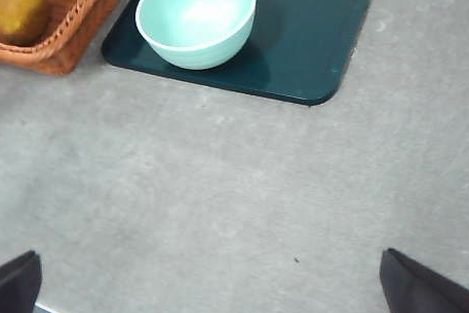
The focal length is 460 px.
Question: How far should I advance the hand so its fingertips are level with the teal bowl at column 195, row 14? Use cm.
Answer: Roughly 42.0 centimeters ahead of the tips.

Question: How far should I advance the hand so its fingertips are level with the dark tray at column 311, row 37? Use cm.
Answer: Roughly 38.1 centimeters ahead of the tips.

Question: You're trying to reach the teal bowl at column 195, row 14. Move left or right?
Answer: Going by the photo, left.

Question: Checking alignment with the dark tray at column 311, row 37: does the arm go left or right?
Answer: For the dark tray at column 311, row 37, it's right.

